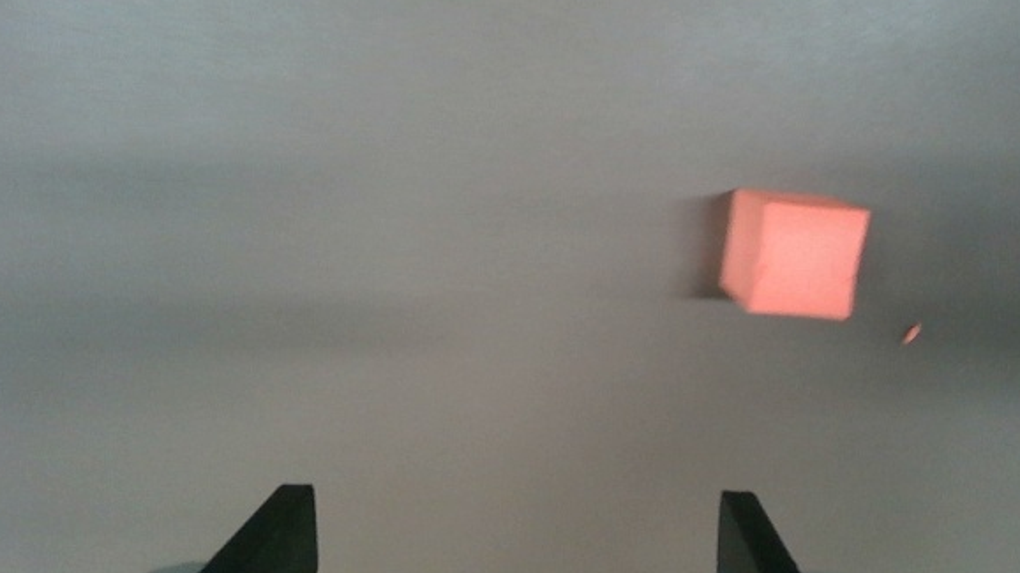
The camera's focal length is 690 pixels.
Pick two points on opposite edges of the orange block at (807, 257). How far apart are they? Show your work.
True size ~ 8.8 cm
Opposite edges: (715, 245), (860, 265)
Size in pixels = sqrt((860 - 715)**2 + (265 - 245)**2) = 146 px
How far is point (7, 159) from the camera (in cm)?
40.3
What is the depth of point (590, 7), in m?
0.392
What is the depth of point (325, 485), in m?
0.464
